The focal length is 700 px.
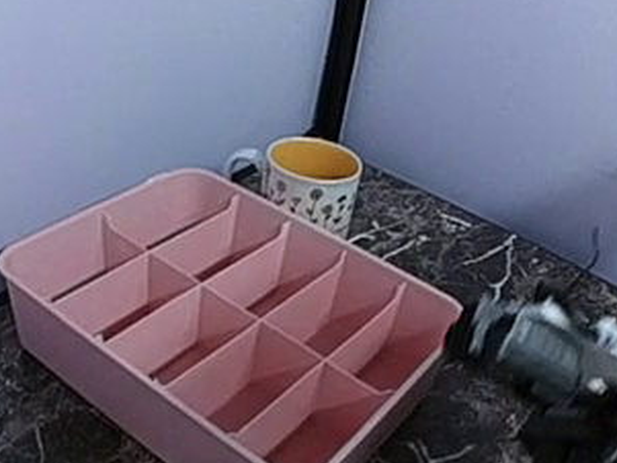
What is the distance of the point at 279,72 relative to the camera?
0.879 meters

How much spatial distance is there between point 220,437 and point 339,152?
34.3 centimetres

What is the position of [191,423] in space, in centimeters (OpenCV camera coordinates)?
(-7.0, 11.5, 40.9)

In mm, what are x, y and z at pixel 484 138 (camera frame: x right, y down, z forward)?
(230, -124, 900)

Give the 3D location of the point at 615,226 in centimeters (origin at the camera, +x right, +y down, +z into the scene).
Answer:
(38.8, -1.4, 83.4)

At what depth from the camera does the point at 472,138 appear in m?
0.911

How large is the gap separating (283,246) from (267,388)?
0.138 metres

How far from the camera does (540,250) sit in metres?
0.813

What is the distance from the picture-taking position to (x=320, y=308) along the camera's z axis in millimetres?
587

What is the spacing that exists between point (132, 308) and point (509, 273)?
1.368 feet

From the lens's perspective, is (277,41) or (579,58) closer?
(579,58)

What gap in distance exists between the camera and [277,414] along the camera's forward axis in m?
0.461

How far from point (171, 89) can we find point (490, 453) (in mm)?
475

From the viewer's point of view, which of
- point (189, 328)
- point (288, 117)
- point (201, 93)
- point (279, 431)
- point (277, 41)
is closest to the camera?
point (279, 431)

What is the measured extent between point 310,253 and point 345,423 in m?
0.164

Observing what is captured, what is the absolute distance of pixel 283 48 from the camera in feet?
2.845

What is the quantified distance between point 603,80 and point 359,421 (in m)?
0.536

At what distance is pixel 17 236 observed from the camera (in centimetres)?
61.5

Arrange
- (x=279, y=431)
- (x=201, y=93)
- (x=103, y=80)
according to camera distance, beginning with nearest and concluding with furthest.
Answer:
1. (x=279, y=431)
2. (x=103, y=80)
3. (x=201, y=93)

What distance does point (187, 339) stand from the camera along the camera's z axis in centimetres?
53.9

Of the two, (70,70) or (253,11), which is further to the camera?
(253,11)

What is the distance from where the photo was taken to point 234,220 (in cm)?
63.9

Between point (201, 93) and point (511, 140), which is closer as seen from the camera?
point (201, 93)
